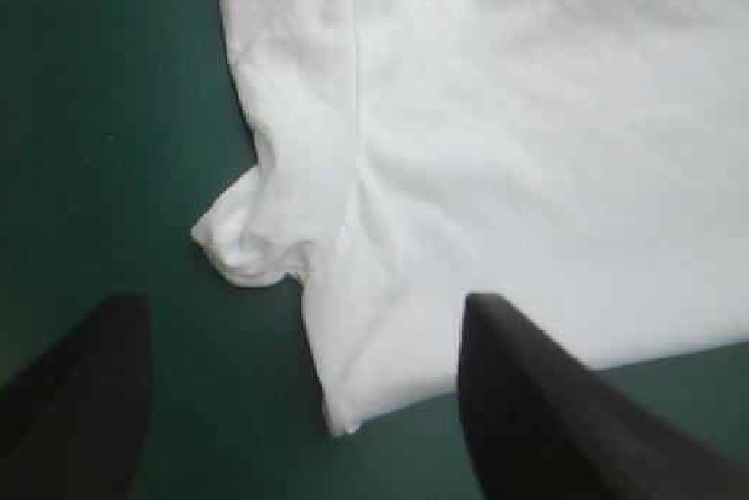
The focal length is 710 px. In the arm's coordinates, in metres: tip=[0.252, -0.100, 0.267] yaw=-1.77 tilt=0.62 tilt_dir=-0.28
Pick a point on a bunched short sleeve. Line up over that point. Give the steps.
Bunched short sleeve: pixel (289, 134)
Going straight down, the gripper lands at: (284, 341)
Offset right in the picture ≈ 0.004 m
Offset up in the picture ≈ 0.091 m
Picture right, in the arm's axes = (cos(yaw), sin(yaw)) = (cos(-1.77), sin(-1.77)) = (-0.198, -0.980)
Picture up, in the arm's axes = (-sin(yaw), cos(yaw)) = (0.980, -0.198)
Move = offset right × picture right + offset up × picture up = 0.004 × (-0.198, -0.980) + 0.091 × (0.980, -0.198) = (0.088, -0.022) m
Goal = tip + move = (0.252, -0.100) + (0.088, -0.022) = (0.340, -0.122) m
Length of the move = √(0.088² + (-0.022)²) = 0.091 m
Lined up before moving (within 0.02 m)? 0.091 ≥ 0.02, so no
